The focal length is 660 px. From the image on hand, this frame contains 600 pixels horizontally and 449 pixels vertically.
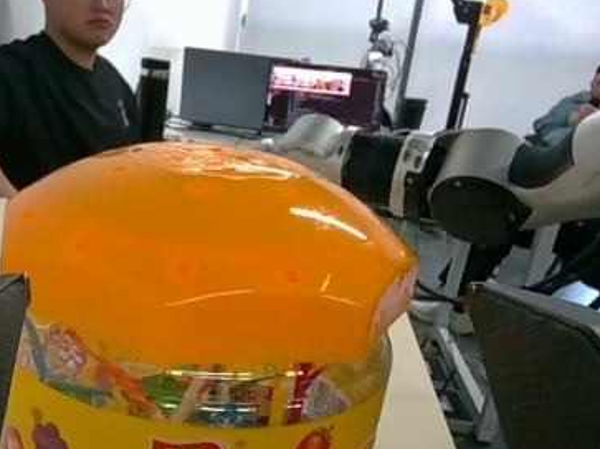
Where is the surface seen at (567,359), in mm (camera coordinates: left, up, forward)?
(-31, -16, 81)

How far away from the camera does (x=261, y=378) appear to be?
0.535 feet

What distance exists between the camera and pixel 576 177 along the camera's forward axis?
1.352 feet

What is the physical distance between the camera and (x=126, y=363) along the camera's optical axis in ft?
0.52

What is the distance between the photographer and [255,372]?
16.2 centimetres

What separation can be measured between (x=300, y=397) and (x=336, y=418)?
15mm

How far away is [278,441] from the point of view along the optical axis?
0.17 meters

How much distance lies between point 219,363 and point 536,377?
0.09 m

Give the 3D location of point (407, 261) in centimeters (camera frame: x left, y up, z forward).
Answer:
(-3.0, -1.1, 19.1)

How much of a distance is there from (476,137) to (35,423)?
0.35 metres

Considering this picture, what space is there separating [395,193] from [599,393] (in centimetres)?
39.2

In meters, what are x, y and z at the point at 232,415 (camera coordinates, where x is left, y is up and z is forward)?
(0.017, -0.049, 0.164)

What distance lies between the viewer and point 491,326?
0.10 meters

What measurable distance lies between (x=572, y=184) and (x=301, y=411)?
0.30 metres

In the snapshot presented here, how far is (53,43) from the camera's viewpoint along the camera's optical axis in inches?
48.02

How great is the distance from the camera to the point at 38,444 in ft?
0.57

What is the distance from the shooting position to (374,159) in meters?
0.47
